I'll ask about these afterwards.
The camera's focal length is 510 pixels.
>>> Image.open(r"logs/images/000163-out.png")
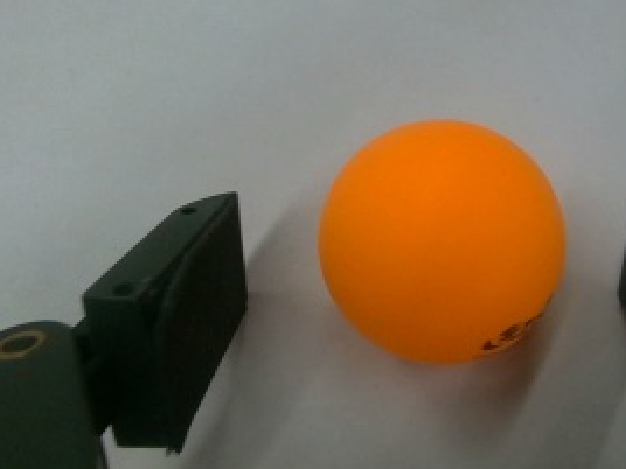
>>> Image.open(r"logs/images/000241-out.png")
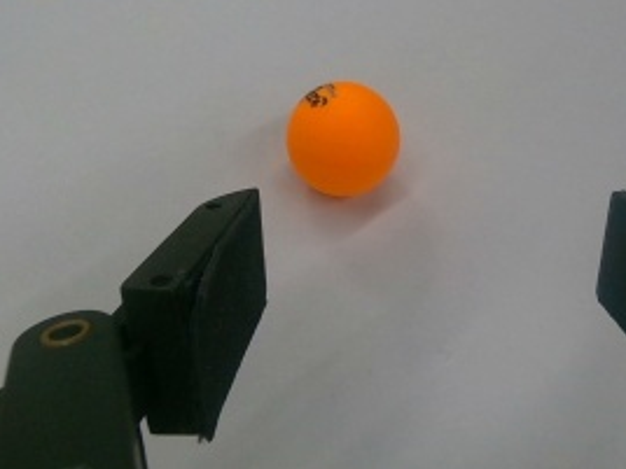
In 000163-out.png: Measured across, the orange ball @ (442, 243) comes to 3.7cm.
